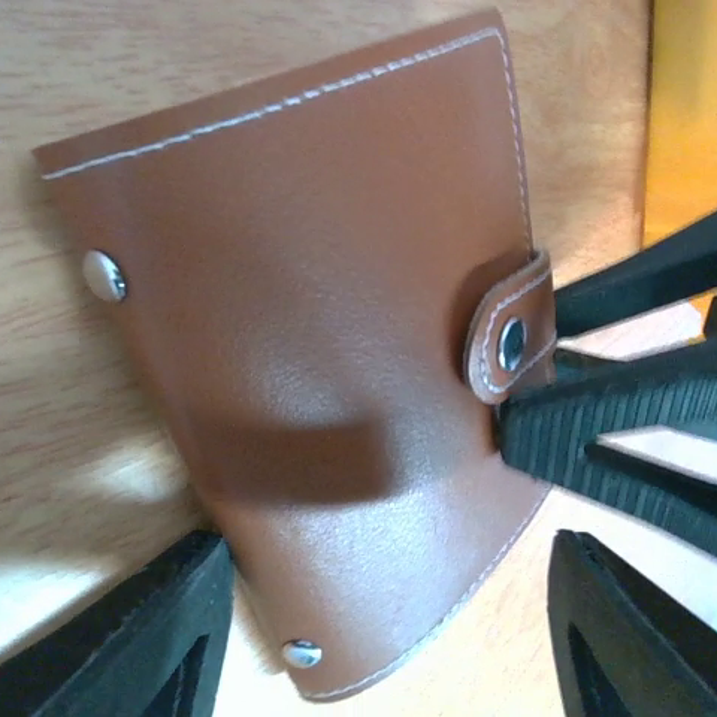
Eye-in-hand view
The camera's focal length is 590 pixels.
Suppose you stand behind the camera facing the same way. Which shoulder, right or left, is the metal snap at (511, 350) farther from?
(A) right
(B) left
B
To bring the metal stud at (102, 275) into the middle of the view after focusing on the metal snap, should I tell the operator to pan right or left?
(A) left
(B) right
A
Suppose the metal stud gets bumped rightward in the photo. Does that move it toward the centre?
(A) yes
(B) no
A
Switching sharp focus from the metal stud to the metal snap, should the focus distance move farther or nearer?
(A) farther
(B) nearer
A
